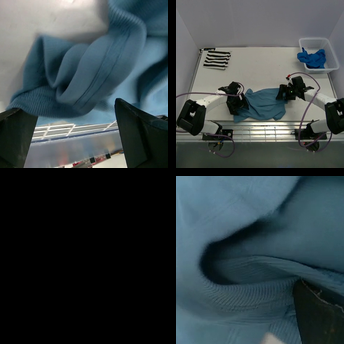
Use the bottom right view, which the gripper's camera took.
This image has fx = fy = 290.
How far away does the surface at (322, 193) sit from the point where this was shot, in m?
The camera is 0.131 m from the surface at (322, 193).
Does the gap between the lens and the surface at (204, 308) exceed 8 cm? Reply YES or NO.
YES
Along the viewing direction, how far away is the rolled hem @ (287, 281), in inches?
It's about 6.0 in away.
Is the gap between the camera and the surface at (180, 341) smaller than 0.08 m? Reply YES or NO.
NO
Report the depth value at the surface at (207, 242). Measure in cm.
Depth: 15.3 cm.
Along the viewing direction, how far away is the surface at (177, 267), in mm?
About 165 mm from the camera.
